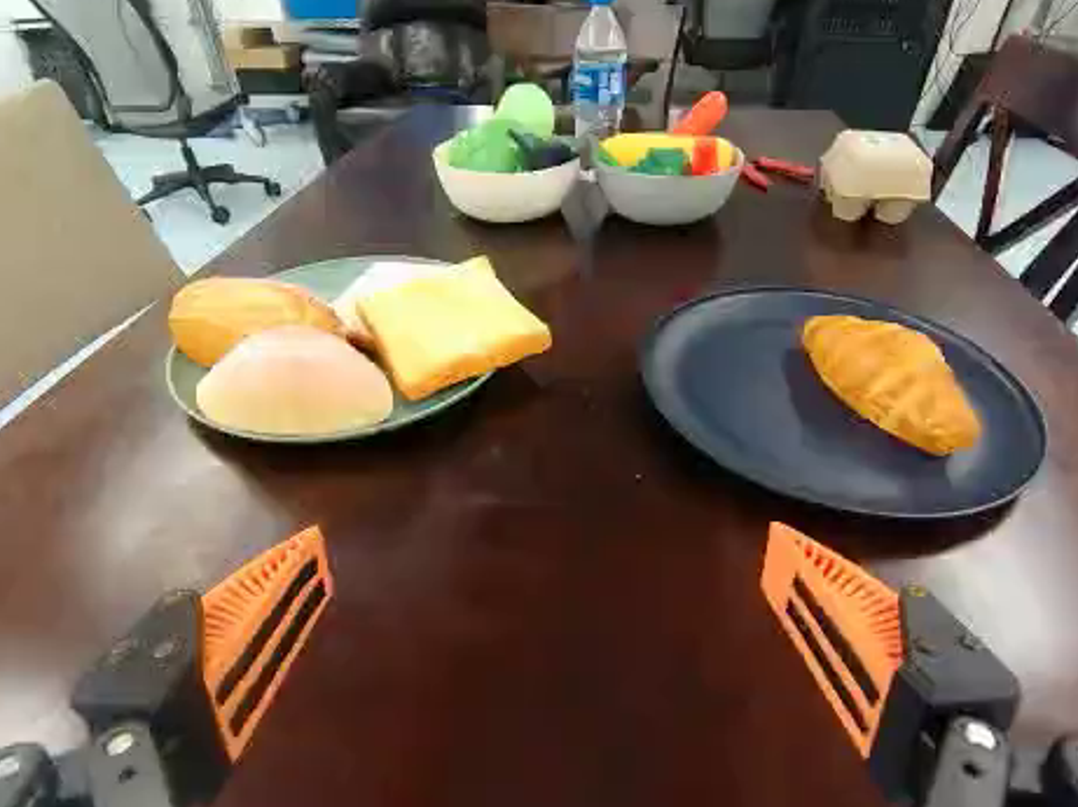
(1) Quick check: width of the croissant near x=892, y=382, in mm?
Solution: Around 70 mm.
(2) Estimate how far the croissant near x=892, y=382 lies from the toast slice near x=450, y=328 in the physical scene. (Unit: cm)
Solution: Around 29.5 cm.
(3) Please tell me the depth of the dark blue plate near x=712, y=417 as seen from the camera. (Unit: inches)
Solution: Around 14.6 in.
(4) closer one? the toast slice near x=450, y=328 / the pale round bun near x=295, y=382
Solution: The pale round bun.
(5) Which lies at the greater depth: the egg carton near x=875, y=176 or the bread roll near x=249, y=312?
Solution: The egg carton.
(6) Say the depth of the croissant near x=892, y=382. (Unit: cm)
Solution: Around 35.4 cm.
